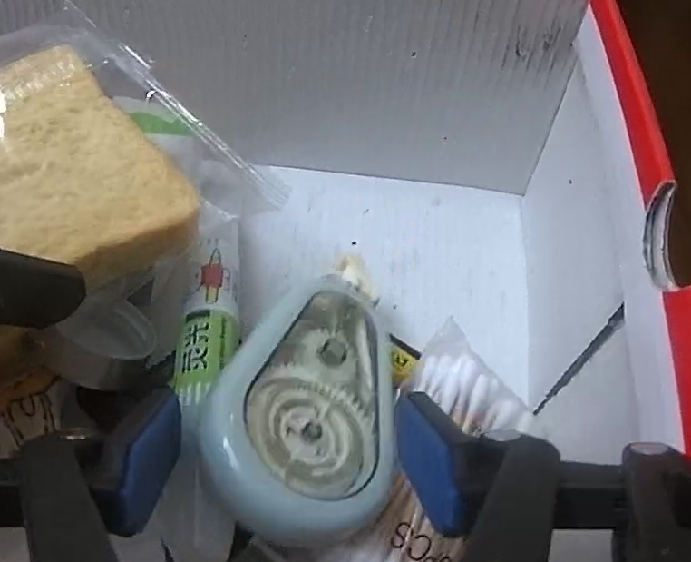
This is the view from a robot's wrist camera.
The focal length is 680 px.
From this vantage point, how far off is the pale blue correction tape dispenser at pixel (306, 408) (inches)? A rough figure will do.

Around 6 inches

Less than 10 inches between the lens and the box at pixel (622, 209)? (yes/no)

Yes

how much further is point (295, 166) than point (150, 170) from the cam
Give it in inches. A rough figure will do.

Around 4 inches

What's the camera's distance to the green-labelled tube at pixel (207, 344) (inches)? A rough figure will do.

Around 7 inches

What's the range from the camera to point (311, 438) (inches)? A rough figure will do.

Around 5 inches

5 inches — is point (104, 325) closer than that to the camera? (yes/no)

No

